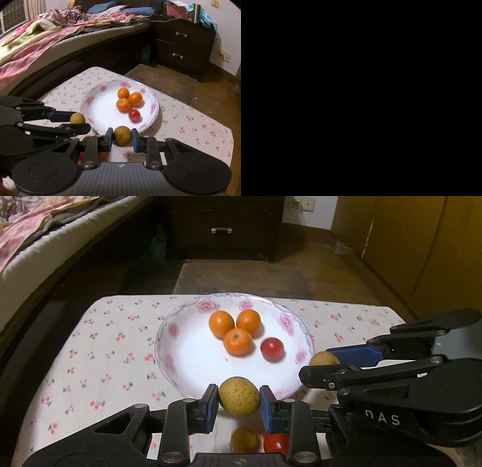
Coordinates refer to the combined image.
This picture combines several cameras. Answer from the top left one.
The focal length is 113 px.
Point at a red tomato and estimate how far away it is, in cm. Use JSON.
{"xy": [134, 115], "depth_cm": 24.1}
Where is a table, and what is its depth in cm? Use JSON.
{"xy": [195, 125], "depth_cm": 23.4}
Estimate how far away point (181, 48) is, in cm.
75.3
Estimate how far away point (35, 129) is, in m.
0.09
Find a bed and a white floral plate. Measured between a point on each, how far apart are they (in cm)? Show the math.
Bed: pixel (45, 37), depth ~ 30.4 cm
White floral plate: pixel (99, 108), depth ~ 28.3 cm
Difference in the image plane ~ 36.3 cm
Depth difference = 30.4 - 28.3 = 2.1 cm
Total distance = sqrt(difference in the image plane**2 + depth difference**2) = sqrt(36.3**2 + 2.1**2) = 36.4 cm
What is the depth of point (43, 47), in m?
0.29
